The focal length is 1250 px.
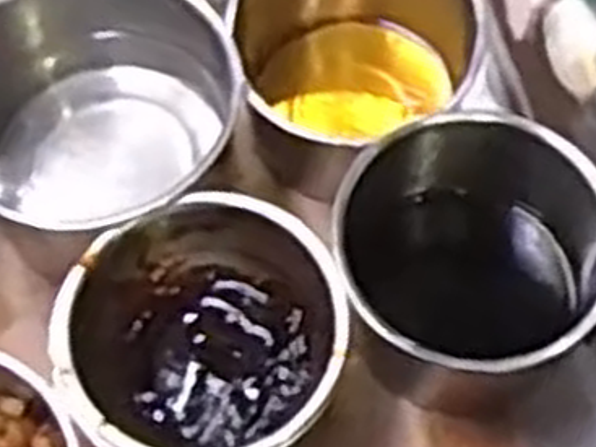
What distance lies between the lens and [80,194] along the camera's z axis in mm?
794

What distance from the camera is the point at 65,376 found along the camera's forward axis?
0.654 metres

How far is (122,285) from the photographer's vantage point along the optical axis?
0.715m

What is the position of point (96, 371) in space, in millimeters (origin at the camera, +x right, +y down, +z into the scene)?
(-108, 79, 671)

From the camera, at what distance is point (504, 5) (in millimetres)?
865

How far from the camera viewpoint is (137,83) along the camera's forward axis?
757 mm

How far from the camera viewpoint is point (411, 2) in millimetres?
789

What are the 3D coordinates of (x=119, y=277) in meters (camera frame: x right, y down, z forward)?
(-0.102, 0.030, 0.713)

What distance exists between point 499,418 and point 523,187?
137 mm

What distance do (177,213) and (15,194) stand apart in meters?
0.152

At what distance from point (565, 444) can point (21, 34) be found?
0.403 m

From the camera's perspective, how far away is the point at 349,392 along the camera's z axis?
743 millimetres

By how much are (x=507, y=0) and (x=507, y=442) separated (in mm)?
309

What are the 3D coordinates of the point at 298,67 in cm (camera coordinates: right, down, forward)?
(0.0, -10.6, 85.3)

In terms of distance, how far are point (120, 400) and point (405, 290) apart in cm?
19.7

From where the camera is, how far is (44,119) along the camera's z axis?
2.618 feet

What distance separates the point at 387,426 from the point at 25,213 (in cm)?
26.3

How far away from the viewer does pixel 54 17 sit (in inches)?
29.08
